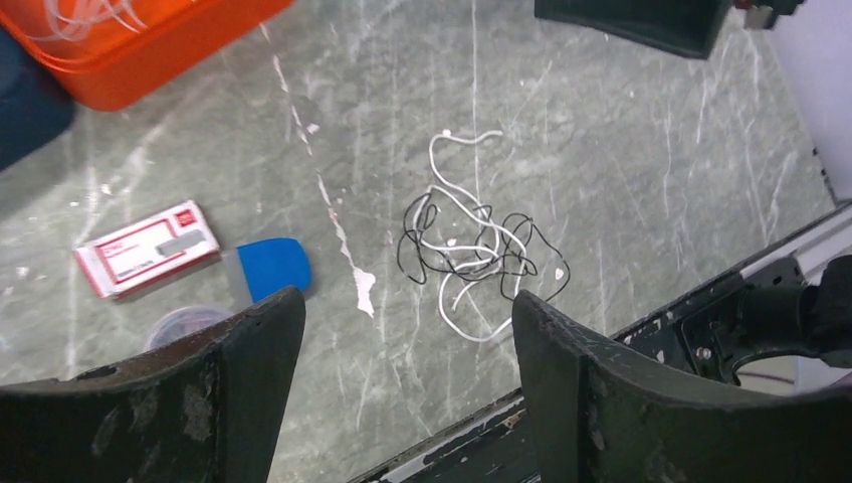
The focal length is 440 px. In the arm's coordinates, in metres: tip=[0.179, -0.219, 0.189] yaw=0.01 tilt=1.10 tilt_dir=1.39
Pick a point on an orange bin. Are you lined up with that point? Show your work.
Orange bin: pixel (111, 65)
Spot straight below the gripper: (329, 310)
Gap right in the image ≈ -0.142 m
Gap up in the image ≈ 0.138 m
Image right, in the arm's axes = (cos(yaw), sin(yaw)) = (cos(0.01), sin(0.01)) = (1.000, 0.010)
Image up, in the arm's axes = (-sin(yaw), cos(yaw)) = (-0.010, 1.000)
Move = gap right × image right + gap up × image up = -0.142 × (1.000, 0.010) + 0.138 × (-0.010, 1.000) = (-0.143, 0.137) m
Goal = tip + move = (0.179, -0.219) + (-0.143, 0.137) = (0.036, -0.082) m
Distance to move = √((-0.143)² + 0.137²) = 0.198 m
Lined up (within 0.02 m)? 0.198 ≥ 0.02, so no
